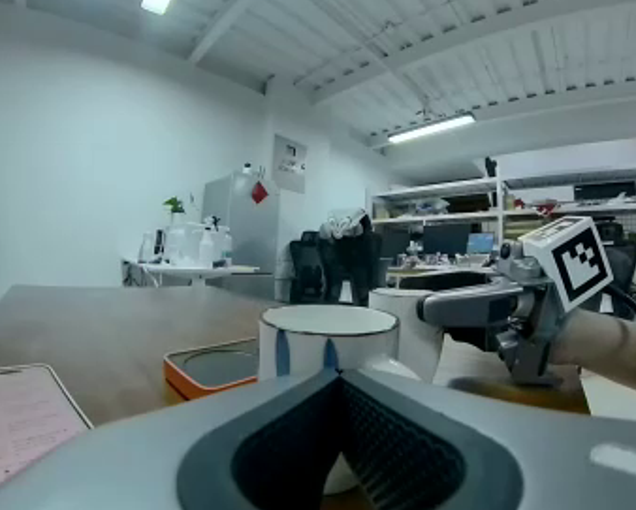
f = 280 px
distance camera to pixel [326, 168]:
373 cm.
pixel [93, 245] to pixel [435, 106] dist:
430 cm.
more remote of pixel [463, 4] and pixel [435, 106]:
Pixel [435, 106].
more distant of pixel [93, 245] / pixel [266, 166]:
Pixel [266, 166].
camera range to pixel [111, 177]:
212 cm.
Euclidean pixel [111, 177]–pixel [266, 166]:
160 cm.
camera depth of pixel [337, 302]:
231 cm.
